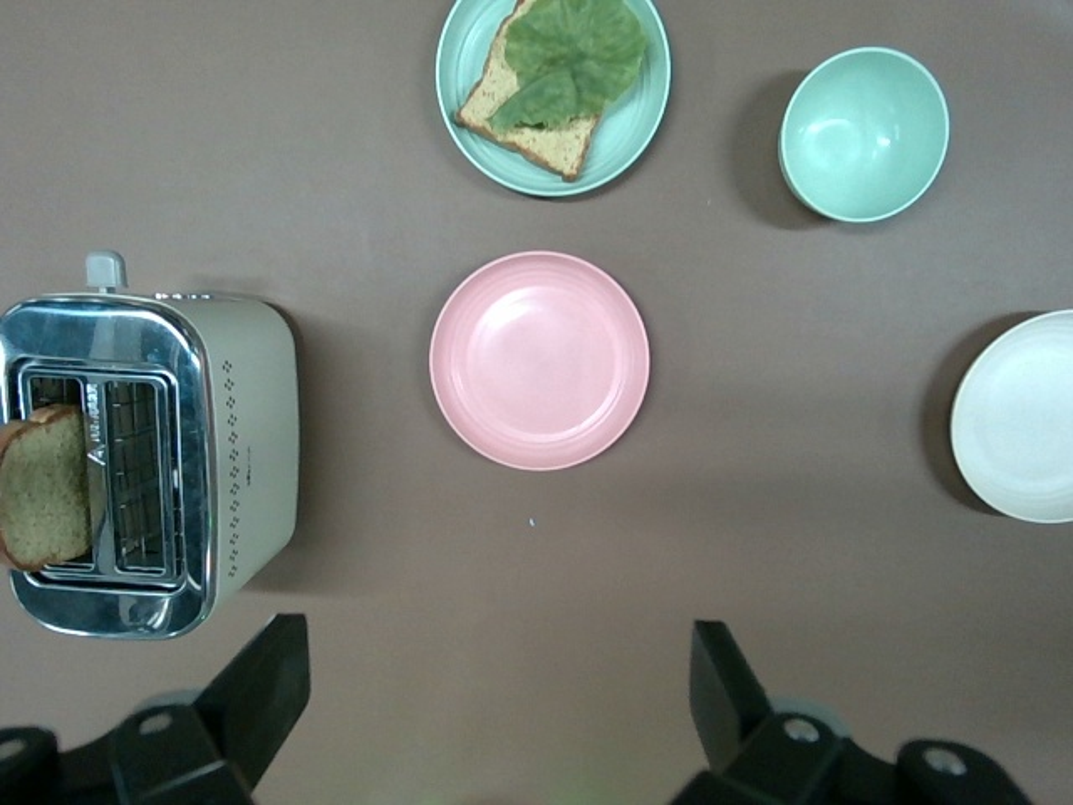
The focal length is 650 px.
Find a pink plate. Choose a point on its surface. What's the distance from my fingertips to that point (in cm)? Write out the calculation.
Where the fingertips would meet: pixel (500, 655), depth ≈ 16.4 cm
Pink plate: pixel (540, 358), depth ≈ 60.8 cm
Ahead = object depth - fingertip depth = 60.8 - 16.4 = 44.4 cm
Right of the fingertips ≈ 0.9 cm
Down from the fingertips ≈ -11.0 cm
Distance = sqrt(ahead^2 + right^2 + down^2) = sqrt(44.4^2 + 0.9^2 + (-11.0)^2) = 45.8 cm
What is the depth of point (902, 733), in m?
0.661
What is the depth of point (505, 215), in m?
0.588
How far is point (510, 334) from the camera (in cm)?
60.5
